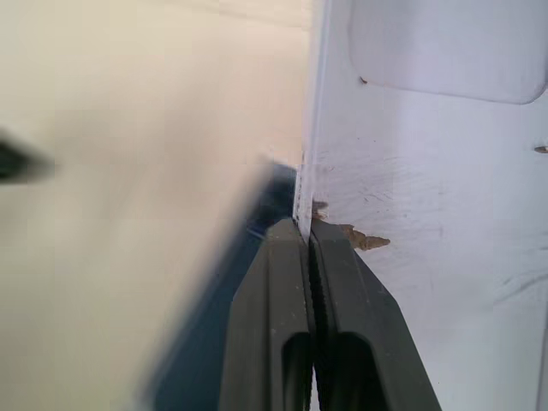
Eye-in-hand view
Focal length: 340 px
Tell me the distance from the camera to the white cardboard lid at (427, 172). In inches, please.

about 4.8 inches

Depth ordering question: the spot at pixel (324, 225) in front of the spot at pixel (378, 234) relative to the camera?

yes

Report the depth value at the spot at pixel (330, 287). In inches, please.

about 2.6 inches

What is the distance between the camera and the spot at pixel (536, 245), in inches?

about 5.0 inches

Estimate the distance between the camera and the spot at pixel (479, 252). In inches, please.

about 4.9 inches

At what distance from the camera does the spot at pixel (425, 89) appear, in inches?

about 5.0 inches

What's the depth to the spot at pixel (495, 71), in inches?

about 5.3 inches

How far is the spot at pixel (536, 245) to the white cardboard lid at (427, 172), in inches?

about 2.0 inches

